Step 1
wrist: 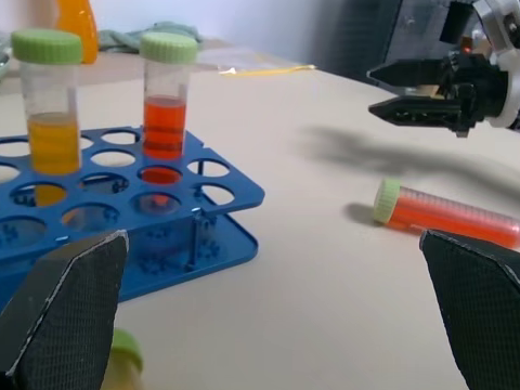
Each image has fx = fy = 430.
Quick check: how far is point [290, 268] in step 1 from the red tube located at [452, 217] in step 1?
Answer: 5.4 in
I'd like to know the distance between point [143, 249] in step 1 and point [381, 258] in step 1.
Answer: 6.3 in
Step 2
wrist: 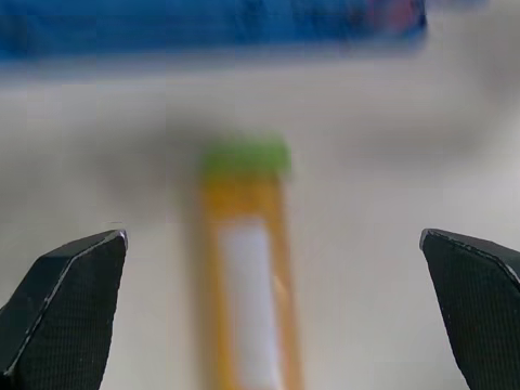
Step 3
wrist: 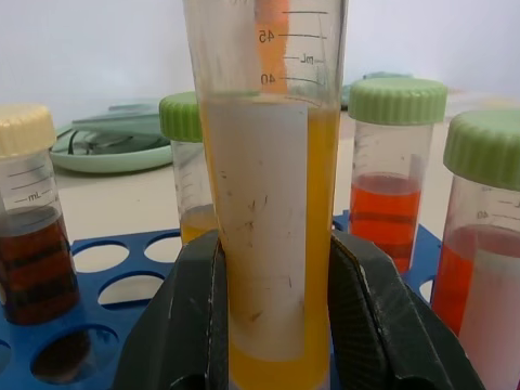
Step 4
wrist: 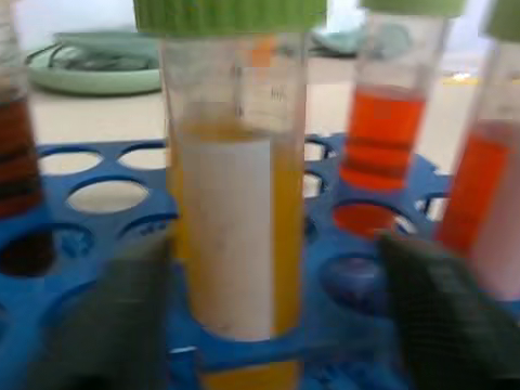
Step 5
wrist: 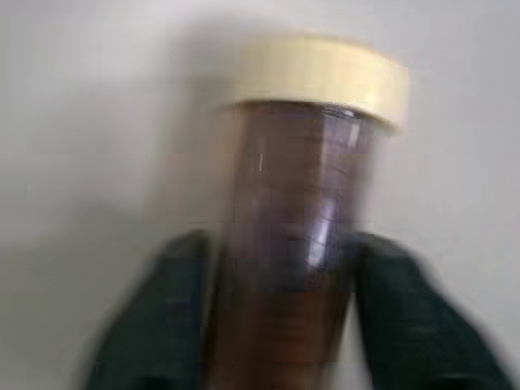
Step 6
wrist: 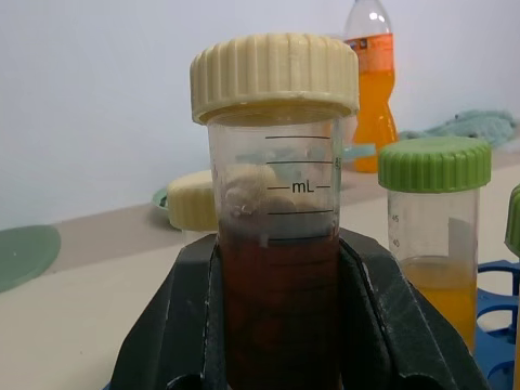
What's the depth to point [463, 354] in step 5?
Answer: 2.6 in
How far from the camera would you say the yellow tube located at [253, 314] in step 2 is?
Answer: 6.5 in
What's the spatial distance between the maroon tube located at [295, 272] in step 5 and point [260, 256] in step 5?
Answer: 0.3 in
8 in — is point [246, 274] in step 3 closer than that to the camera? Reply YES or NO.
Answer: YES
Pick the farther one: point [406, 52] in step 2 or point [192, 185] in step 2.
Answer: Point [406, 52] in step 2
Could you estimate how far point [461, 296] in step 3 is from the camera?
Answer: 4.6 in
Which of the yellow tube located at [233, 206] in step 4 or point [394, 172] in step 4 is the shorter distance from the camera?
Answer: The yellow tube located at [233, 206] in step 4
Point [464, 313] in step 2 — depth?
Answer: 3.3 in
